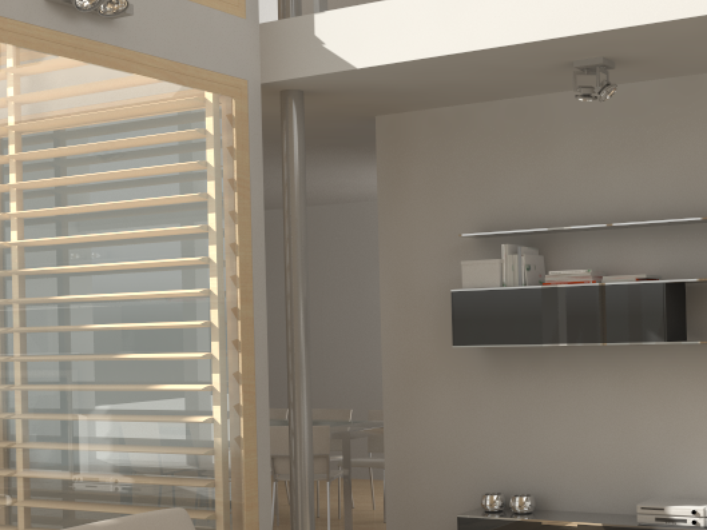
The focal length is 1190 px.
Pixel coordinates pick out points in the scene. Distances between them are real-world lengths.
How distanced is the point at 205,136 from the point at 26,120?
1.03 metres

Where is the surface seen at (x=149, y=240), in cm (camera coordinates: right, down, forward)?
(-89, -10, 534)

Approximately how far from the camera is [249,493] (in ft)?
19.0

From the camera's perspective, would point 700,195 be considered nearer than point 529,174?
Yes

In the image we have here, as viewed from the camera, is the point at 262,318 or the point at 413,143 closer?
the point at 262,318

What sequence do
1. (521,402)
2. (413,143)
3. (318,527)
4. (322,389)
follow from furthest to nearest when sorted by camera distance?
(322,389), (318,527), (413,143), (521,402)

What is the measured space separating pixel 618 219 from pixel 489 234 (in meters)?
0.68

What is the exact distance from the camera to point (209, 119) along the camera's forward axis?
571 centimetres

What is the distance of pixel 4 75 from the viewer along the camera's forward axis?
476 centimetres

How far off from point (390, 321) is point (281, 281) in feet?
17.6

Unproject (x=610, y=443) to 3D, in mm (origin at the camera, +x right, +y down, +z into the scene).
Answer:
(1336, 934, 6058)

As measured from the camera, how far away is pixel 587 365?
6.15 m

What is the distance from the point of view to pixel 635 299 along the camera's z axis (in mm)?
5696

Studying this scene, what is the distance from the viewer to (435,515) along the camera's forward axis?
262 inches

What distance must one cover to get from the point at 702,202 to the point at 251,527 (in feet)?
9.02

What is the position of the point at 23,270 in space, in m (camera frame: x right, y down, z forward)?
(-1.27, 0.02, 4.77)

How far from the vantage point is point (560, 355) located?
6240mm

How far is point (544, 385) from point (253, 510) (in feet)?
5.51

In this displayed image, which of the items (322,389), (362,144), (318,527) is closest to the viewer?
(362,144)

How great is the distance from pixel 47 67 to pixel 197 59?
895 mm

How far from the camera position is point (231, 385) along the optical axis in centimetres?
573

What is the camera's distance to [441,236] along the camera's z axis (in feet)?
21.9

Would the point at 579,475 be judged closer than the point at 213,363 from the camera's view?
No
